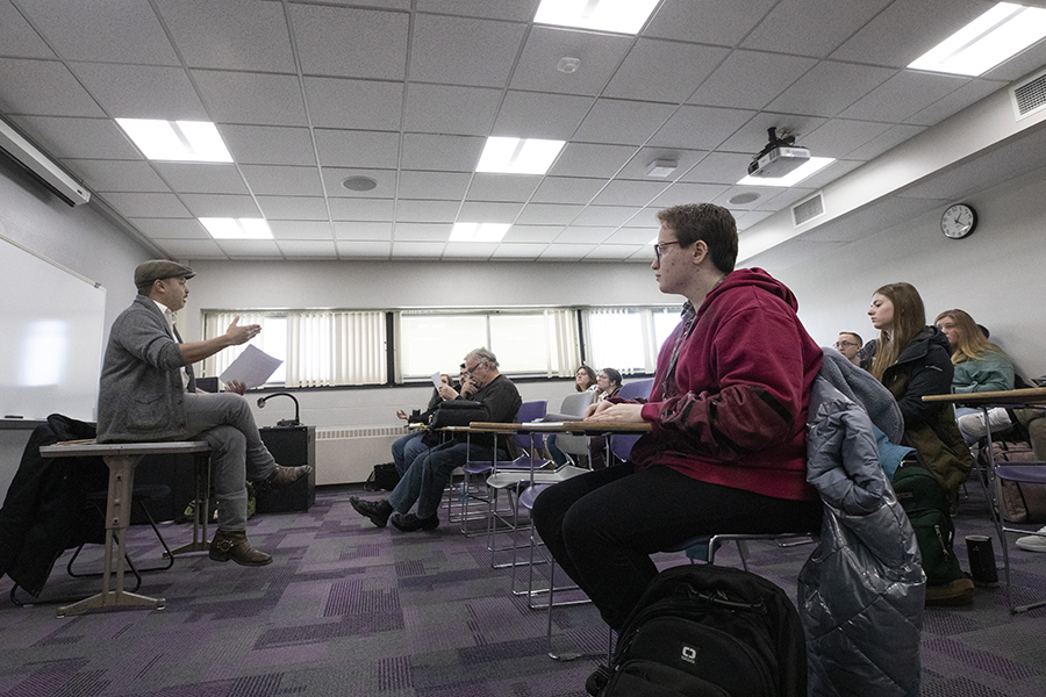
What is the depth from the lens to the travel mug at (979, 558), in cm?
206.8
